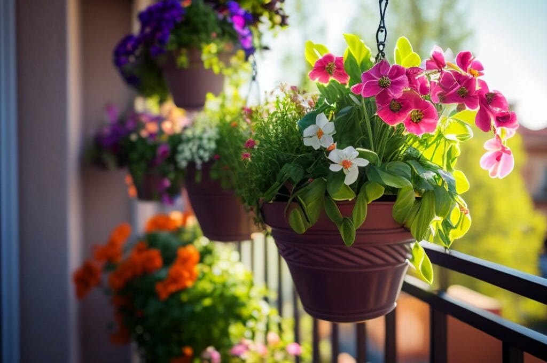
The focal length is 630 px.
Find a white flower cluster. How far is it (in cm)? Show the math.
Location: (197, 146)
Opposite edges: (178, 164), (216, 128)
Size in pixels = √((216 - 178)² + (164 - 128)²) = 52 px
Physical size ≈ 13.9 cm
Distance from the camera = focal length × physical size / size in pixels = 630 × 13.9 / 52 = 168.4 cm
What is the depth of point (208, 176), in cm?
161.6
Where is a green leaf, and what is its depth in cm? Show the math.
Location: (424, 216)
Opposite edges: (416, 239), (431, 191)
Size in pixels = √((431 - 416)² + (239 - 191)²) = 50 px
Physical size ≈ 8.7 cm
Distance from the camera = focal length × physical size / size in pixels = 630 × 8.7 / 50 = 109.6 cm
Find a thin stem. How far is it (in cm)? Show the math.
Location: (368, 124)
Opposite edges: (362, 97), (373, 151)
Size in pixels = √((373 - 362)² + (151 - 97)²) = 55 px
Physical size ≈ 9.7 cm
Distance from the camera = focal length × physical size / size in pixels = 630 × 9.7 / 55 = 111.1 cm
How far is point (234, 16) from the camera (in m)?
1.782
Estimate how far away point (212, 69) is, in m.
1.846
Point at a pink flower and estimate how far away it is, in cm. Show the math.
Location: (382, 80)
Opposite edges: (351, 87), (406, 75)
Size in pixels = √((406 - 351)² + (87 - 75)²) = 56 px
Physical size ≈ 9.2 cm
Distance from the camera = focal length × physical size / size in pixels = 630 × 9.2 / 56 = 103.5 cm
